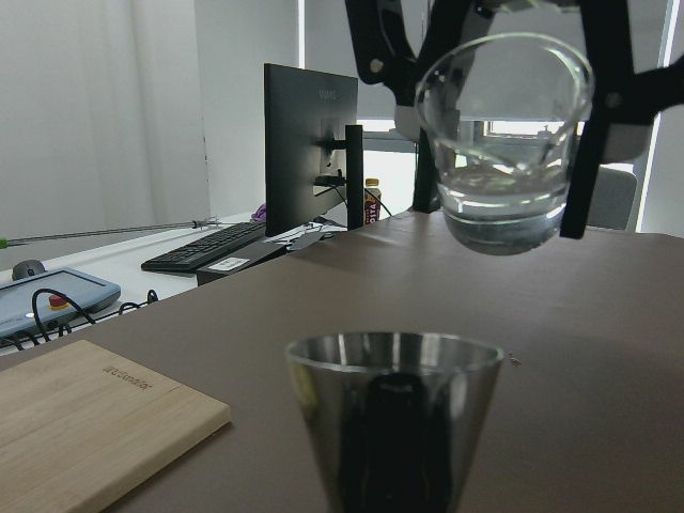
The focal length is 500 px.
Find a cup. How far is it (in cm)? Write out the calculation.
Pixel: (502, 186)
Opposite edges: (466, 245), (518, 33)
Apparent span = √((518 − 466)² + (245 − 33)²) = 218 px
Real span ≈ 6.8 cm
Depth = focal length × real span ÷ apparent span = 500 × 6.8 ÷ 218 = 15.6 cm
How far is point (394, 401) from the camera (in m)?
0.127
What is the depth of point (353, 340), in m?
0.181
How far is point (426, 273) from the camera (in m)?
0.854
